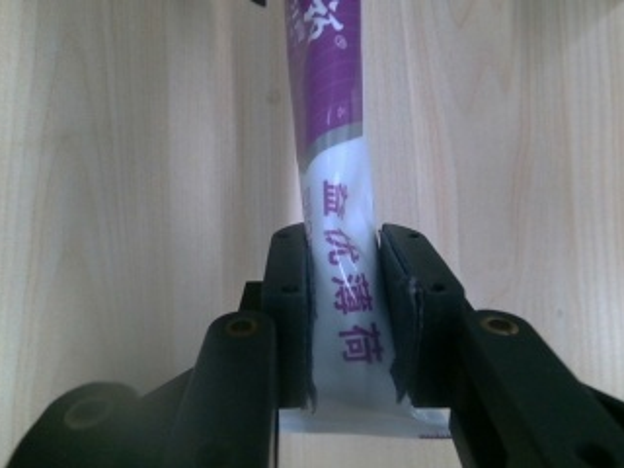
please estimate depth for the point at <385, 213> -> About 18.5 cm.
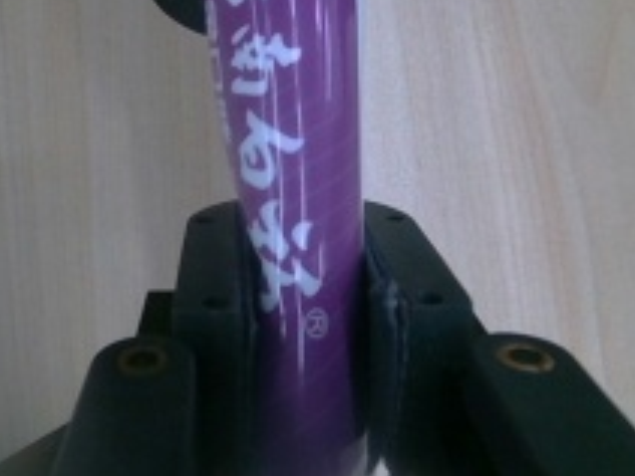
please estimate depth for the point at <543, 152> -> About 17.5 cm.
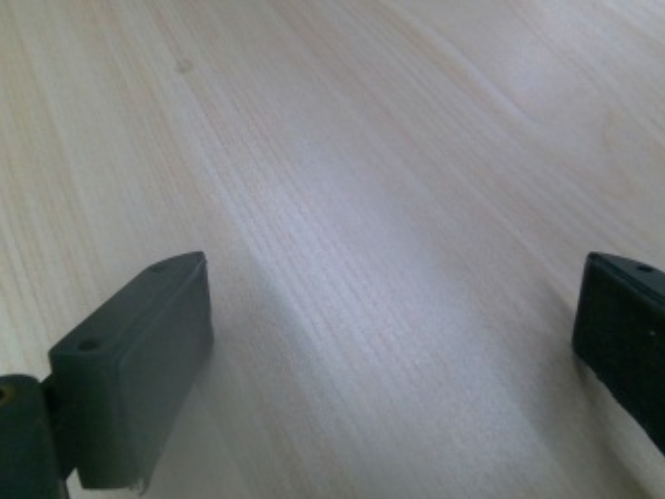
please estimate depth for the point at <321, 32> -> About 15.5 cm.
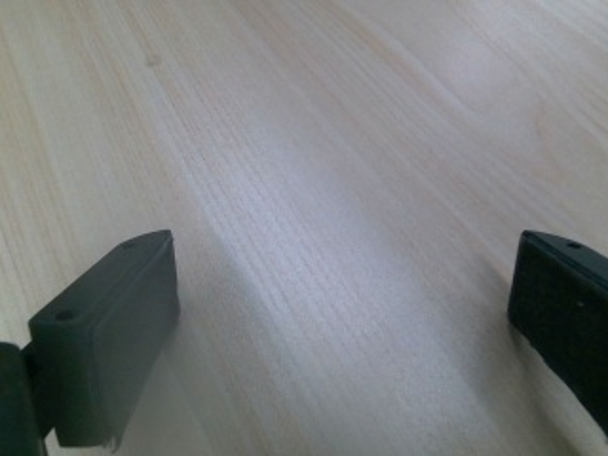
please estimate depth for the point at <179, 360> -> About 9.7 cm.
